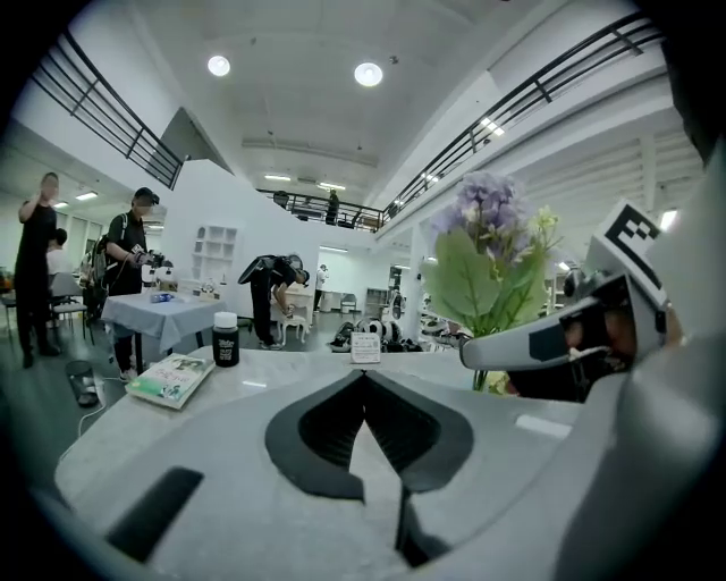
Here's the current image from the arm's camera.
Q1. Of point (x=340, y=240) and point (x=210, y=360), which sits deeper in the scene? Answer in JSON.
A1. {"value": "point (x=340, y=240)"}

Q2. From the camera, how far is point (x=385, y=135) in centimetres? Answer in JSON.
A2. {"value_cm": 455}

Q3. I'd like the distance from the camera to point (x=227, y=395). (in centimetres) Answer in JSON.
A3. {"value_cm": 30}

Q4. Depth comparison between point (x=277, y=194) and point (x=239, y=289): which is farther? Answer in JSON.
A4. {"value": "point (x=277, y=194)"}

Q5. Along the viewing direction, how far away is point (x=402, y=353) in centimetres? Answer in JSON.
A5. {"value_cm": 77}

